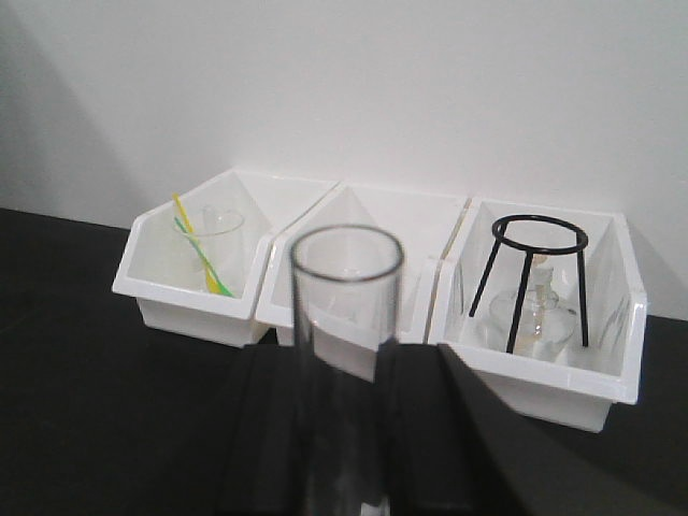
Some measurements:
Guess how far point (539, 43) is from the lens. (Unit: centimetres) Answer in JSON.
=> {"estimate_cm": 52.8}
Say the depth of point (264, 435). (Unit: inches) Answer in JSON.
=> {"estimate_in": 3.3}
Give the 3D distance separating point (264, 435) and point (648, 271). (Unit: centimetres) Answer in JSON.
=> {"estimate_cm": 60.1}
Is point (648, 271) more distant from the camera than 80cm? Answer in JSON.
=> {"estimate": false}
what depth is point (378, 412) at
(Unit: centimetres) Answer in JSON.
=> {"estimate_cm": 9.6}
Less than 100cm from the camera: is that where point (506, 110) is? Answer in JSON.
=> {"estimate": true}
